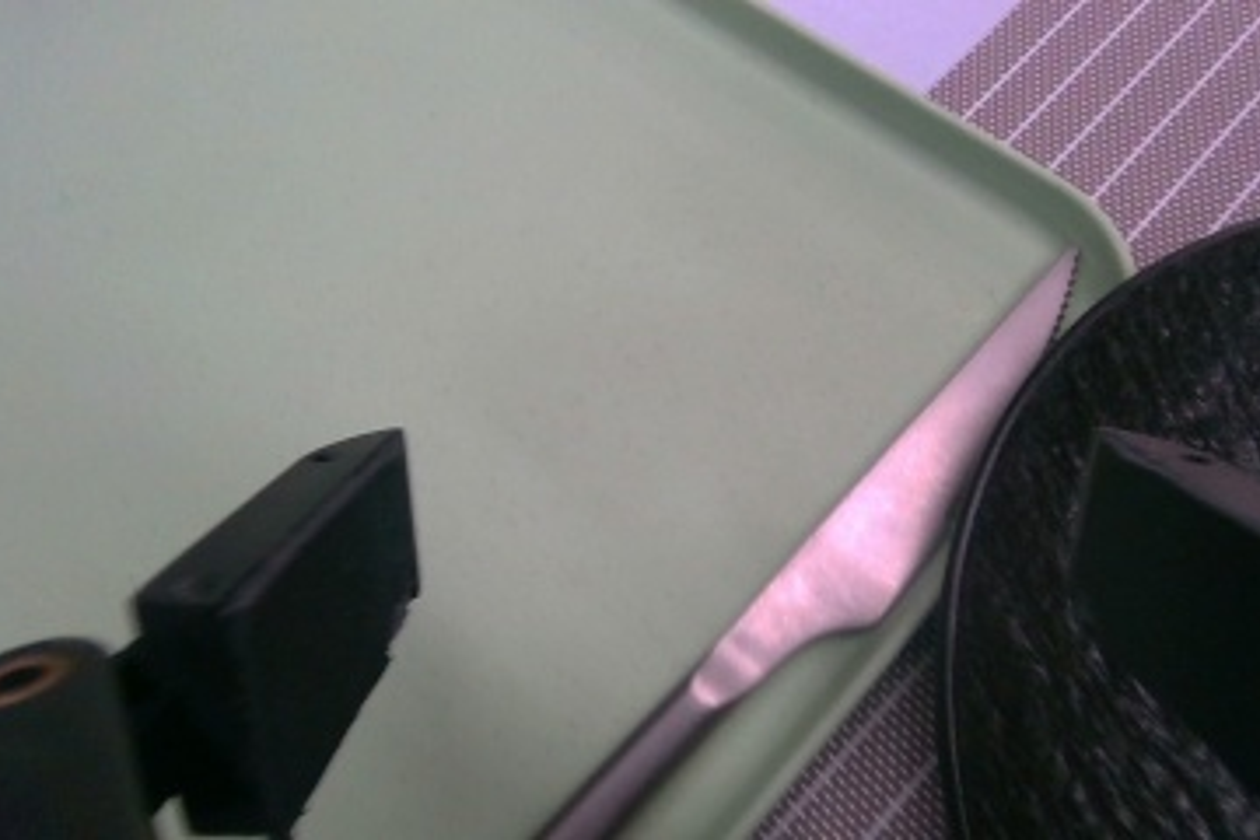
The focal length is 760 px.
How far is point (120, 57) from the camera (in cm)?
22.7
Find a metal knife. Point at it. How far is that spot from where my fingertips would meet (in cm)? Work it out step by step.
Where the fingertips would meet: pixel (730, 463), depth ≈ 11.2 cm
Metal knife: pixel (883, 526), depth ≈ 15.6 cm
Ahead = object depth − fingertip depth = 15.6 − 11.2 = 4.4 cm
Right of the fingertips ≈ 3.5 cm
Down from the fingertips ≈ 1.6 cm
Total distance = √(ahead² + right² + down²) = √(4.4² + 3.5² + 1.6²) = 5.8 cm
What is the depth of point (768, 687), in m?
0.149
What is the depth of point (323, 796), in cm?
14.9
